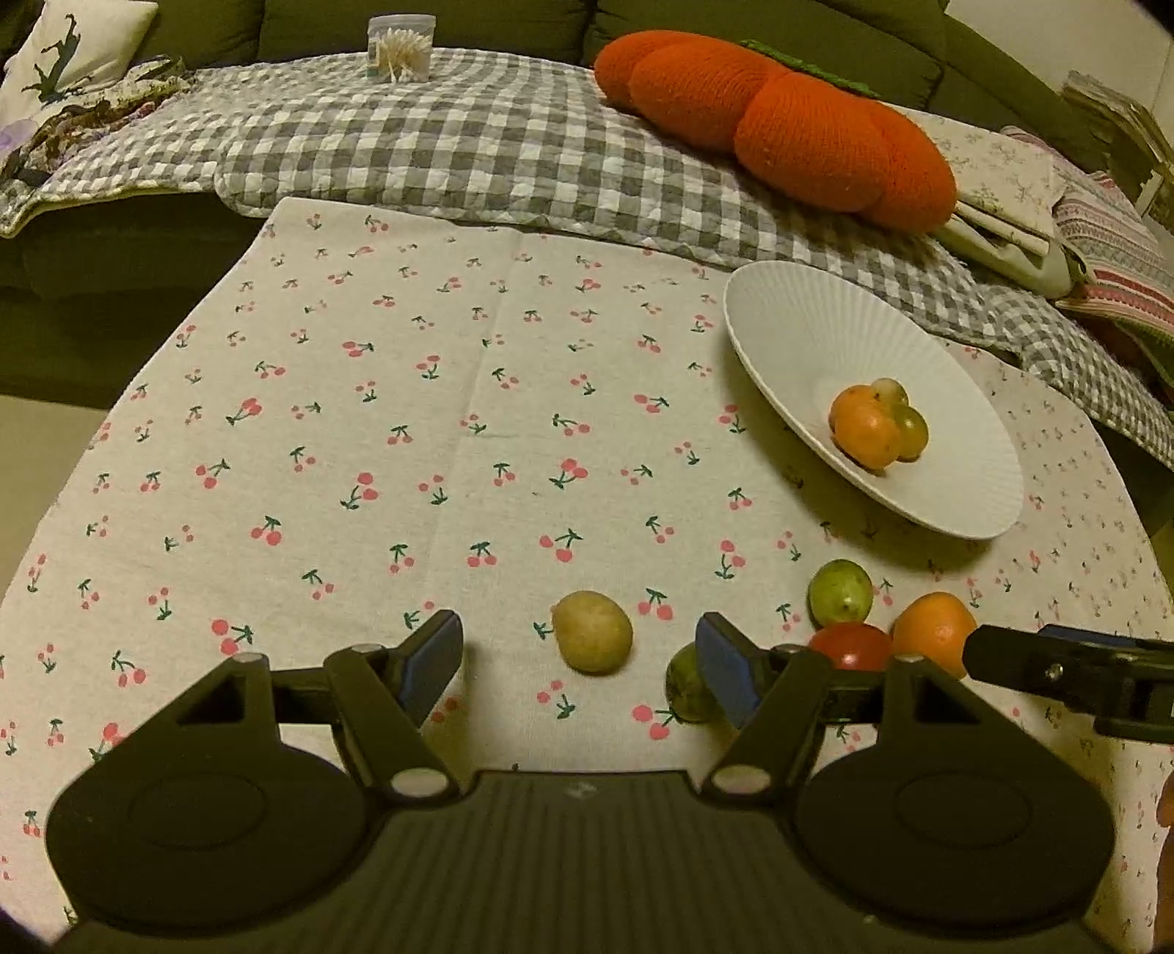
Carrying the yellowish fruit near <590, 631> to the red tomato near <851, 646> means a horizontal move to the right in the frame.
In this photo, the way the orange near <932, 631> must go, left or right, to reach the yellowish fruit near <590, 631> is left.
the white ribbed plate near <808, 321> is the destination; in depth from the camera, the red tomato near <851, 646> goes farther
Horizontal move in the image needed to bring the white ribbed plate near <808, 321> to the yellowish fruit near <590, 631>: left.
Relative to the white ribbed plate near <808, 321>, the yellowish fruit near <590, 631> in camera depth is closer.
